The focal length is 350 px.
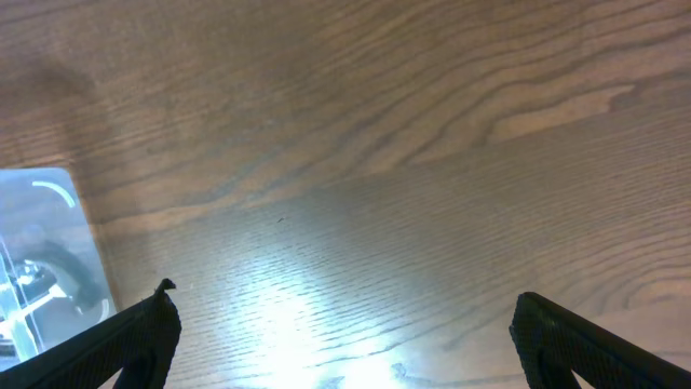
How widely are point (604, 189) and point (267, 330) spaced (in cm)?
32.3

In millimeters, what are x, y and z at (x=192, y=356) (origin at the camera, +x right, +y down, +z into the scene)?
(-144, 156, 334)

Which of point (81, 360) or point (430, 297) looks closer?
point (81, 360)

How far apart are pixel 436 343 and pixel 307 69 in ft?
0.884

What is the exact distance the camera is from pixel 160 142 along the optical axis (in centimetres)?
29.8

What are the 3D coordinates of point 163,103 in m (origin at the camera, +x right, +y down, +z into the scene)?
(-0.150, -0.075, 0.292)

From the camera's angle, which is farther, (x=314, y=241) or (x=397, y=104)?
(x=314, y=241)

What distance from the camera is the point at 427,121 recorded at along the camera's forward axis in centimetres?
28.9

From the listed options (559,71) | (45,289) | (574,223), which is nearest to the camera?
(559,71)

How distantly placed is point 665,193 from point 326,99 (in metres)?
0.298

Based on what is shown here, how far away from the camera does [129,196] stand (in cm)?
30.7

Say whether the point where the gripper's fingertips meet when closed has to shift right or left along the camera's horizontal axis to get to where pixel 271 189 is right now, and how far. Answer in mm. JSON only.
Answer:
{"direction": "left", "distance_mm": 61}

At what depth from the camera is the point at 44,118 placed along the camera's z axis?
0.297 m

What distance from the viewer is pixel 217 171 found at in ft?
0.988

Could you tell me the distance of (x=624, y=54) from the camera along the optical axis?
27.6 cm

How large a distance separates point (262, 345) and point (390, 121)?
0.236 metres

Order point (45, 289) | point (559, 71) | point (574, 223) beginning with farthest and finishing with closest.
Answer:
point (45, 289) > point (574, 223) > point (559, 71)

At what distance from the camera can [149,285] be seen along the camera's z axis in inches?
12.67

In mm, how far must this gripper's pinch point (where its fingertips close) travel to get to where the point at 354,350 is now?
260

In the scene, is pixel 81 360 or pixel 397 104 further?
pixel 397 104

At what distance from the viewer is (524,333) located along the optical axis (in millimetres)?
88

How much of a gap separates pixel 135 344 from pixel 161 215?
25.7 centimetres

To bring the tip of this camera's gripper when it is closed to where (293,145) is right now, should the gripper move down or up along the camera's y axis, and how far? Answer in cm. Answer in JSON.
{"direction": "up", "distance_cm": 7.5}

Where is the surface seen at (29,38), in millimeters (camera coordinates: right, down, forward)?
(-256, -127, 285)

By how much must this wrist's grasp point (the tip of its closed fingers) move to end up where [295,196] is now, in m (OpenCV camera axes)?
(-0.040, -0.032, 0.209)

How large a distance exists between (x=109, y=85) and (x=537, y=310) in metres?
0.339

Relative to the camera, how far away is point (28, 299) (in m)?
0.324
